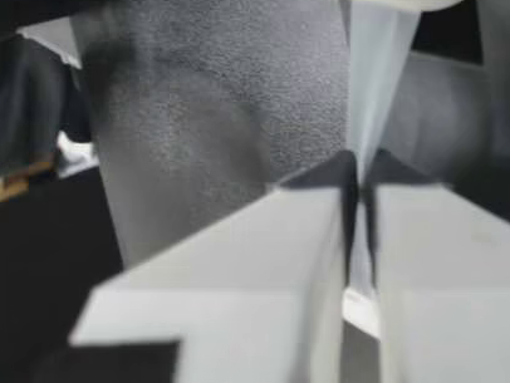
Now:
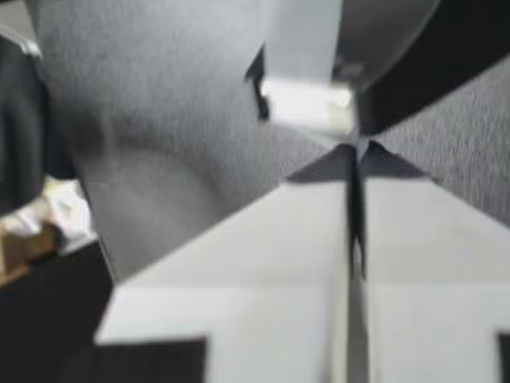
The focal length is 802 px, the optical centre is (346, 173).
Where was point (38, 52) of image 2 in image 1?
[77, 65]
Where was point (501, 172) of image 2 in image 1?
out of view
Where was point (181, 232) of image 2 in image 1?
hidden
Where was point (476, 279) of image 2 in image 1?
on the gripper
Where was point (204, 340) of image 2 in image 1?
on the gripper
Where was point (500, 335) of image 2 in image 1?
on the gripper
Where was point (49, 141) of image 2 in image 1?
[67, 105]
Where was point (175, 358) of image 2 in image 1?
on the gripper
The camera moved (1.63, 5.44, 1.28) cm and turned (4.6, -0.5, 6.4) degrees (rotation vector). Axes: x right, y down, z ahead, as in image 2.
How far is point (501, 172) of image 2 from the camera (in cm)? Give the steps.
Match in image 1: out of view, so can't triangulate
Depth by eye ≈ 21.4 cm
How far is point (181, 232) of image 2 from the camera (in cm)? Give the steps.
Match in image 1: hidden, so can't triangulate
Depth by eye ≈ 35.6 cm
